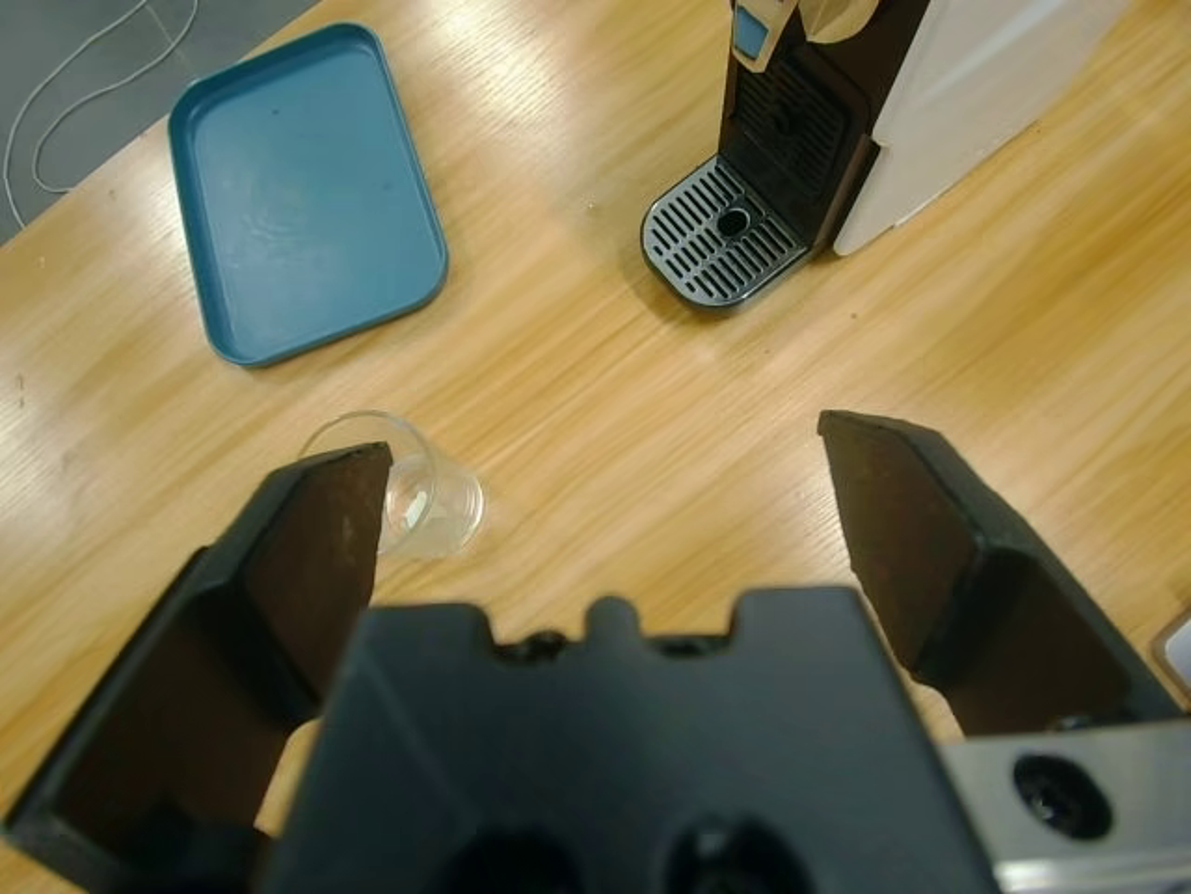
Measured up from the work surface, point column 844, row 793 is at 28.3 centimeters.
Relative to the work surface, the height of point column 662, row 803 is 28.4 centimeters.
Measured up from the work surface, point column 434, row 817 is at 28.5 centimeters.
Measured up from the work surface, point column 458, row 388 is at 0.0 centimeters.
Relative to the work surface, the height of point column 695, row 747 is 28.1 centimeters.
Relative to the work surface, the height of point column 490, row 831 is 28.5 centimeters.
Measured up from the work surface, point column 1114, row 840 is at 28.0 centimeters.
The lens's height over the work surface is 32.9 centimeters.
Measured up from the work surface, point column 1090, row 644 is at 26.1 centimeters.
